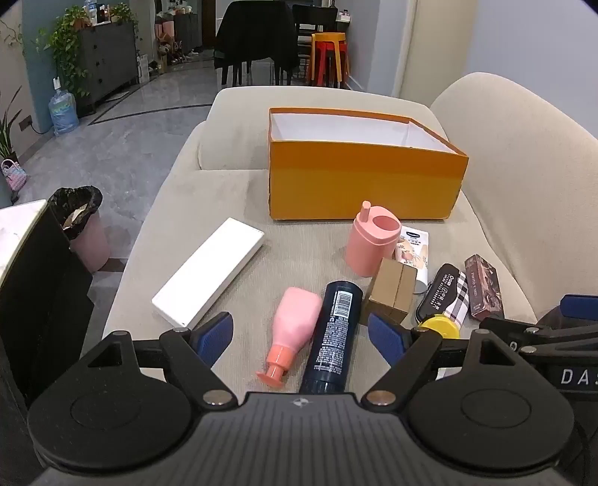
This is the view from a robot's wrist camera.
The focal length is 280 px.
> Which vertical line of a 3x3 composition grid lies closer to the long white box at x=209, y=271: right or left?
Left
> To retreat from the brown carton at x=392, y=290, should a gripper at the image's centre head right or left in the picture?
Left
